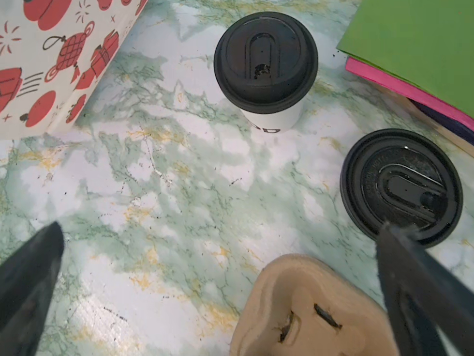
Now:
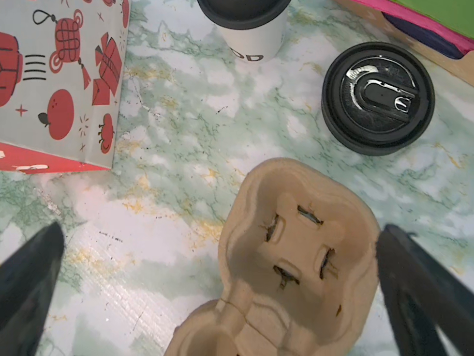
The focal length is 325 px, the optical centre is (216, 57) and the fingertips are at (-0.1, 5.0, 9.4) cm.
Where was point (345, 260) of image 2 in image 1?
out of view
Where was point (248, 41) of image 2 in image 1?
[265, 117]
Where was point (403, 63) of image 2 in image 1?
[429, 157]
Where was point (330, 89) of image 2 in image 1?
[351, 176]
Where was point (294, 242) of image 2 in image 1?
[310, 347]
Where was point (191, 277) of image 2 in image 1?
out of view
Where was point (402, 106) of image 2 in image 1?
[427, 204]
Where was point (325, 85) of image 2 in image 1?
[345, 169]
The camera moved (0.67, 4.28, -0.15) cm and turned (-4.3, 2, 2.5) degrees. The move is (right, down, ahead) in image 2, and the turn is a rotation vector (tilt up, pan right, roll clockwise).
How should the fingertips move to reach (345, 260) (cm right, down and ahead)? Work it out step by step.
Match in image 1: out of view, so can't triangulate
Depth: about 23.6 cm
Right of the camera: about 9.3 cm
Down from the camera: about 13.9 cm
From the fingertips = (right, down, depth) - fingertips = (9.3, 13.9, 23.6) - (-0.1, 5.0, 9.4) = (9.4, 8.9, 14.2) cm
Between the fingers? no
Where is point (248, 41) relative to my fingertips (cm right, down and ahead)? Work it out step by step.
Match in image 1: (265, 117)
Lens distortion: small, but non-square pixels can throw off triangulation
Depth: about 29.6 cm
Right of the camera = (x - centre x) * depth / focal length = (248 - 216) * 29.6 / 325 = 2.9 cm
Down from the camera = (y - centre y) * depth / focal length = (41 - 57) * 29.6 / 325 = -1.5 cm
From the fingertips = (right, down, depth) - fingertips = (2.9, -1.5, 29.6) - (-0.1, 5.0, 9.4) = (3.0, -6.5, 20.2) cm
Between the fingers? no
